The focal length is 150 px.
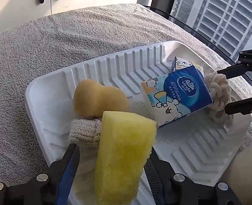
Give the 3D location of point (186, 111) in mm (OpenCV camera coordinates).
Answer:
(65, 9, 159)

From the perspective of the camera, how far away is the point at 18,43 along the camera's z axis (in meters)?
0.23

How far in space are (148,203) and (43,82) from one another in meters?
0.17

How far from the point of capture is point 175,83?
16.6cm

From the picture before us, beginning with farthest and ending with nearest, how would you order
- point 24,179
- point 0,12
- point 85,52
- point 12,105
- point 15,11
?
point 15,11 > point 0,12 > point 85,52 > point 12,105 > point 24,179

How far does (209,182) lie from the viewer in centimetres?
11.8

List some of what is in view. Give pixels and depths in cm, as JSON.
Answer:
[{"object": "tan rounded sponge", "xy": [98, 99], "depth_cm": 14.4}, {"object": "white ridged tray", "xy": [199, 156], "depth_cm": 16.5}, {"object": "yellow sponge", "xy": [123, 159], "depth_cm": 8.2}, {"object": "cream loop scrubber", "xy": [219, 96], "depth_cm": 17.3}, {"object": "blue tissue pack", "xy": [179, 96], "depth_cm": 16.2}]

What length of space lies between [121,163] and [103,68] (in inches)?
5.51

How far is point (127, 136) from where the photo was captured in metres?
0.08

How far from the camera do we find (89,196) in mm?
116

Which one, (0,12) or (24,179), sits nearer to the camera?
(24,179)

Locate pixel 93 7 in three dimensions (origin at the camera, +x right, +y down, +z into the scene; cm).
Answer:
(-8.7, -27.7, 38.2)

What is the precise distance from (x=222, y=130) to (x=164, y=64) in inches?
5.69

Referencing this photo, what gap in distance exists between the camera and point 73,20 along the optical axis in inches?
12.24

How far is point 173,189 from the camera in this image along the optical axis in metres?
0.07

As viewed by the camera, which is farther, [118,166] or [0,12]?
[0,12]

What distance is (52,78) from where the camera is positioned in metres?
0.16

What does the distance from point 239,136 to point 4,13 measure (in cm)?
57.9
